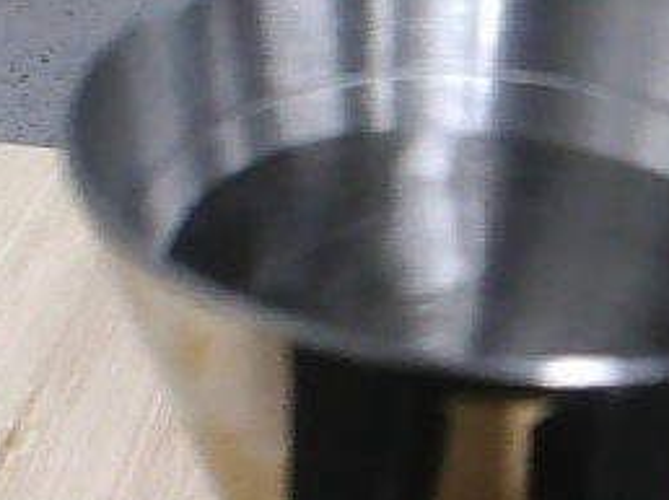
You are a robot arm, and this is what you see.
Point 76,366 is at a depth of 248 mm.
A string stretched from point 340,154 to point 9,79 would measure 311 mm.
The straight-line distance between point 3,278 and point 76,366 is 34 mm.
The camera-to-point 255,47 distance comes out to 84 mm.
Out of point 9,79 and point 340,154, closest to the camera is point 340,154.
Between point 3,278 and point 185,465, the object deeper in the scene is point 3,278.
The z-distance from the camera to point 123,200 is 72 mm.
